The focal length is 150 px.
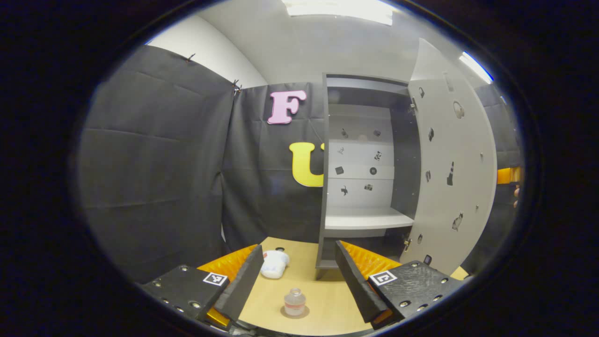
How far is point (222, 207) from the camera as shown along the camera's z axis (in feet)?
3.222

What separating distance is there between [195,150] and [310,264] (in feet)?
3.436

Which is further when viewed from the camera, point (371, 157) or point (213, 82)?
point (213, 82)

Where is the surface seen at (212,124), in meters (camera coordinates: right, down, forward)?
(-0.643, -0.394, 0.931)

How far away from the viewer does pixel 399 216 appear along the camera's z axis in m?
0.514

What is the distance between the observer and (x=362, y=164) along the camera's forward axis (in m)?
0.739

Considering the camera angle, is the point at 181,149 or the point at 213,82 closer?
the point at 181,149

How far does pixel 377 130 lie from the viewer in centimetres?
73.0

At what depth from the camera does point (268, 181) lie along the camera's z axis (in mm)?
982

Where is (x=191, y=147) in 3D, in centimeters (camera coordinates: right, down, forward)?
(-69.7, -17.4, 77.8)

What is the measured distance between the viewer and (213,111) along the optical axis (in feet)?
3.071

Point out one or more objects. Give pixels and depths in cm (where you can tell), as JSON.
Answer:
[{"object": "grey cabinet", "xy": [358, 220], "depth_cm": 52.0}, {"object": "table", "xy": [327, 304]}, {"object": "small clear bottle", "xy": [295, 302]}]

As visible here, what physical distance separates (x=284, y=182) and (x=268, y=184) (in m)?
0.111

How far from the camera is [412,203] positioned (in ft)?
1.514

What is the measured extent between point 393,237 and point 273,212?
76.2 cm

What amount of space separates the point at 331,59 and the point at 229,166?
2.294 meters

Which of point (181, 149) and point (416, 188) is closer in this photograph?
point (416, 188)

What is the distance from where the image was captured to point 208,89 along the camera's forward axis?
2.854ft
